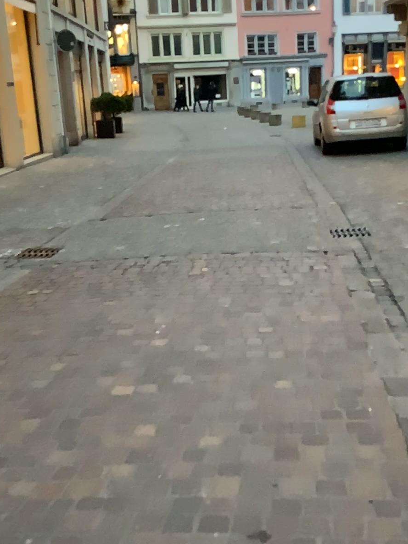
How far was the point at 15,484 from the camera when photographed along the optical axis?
2.57 meters

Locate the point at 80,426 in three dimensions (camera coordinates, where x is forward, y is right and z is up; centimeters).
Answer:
(300, -50, -63)

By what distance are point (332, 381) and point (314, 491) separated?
37.5 inches

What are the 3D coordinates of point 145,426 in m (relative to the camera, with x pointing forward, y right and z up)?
(2.97, -0.24, -0.63)

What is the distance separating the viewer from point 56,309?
470cm

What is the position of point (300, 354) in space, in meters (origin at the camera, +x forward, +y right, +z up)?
(3.67, 0.49, -0.42)

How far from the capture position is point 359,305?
4411 millimetres

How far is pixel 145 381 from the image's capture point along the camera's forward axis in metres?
3.44

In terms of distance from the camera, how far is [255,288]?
4.88m

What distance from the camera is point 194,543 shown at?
2164 millimetres

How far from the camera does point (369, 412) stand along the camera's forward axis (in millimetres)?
2965

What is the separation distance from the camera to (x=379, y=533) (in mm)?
2159

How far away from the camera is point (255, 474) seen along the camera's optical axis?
254 cm
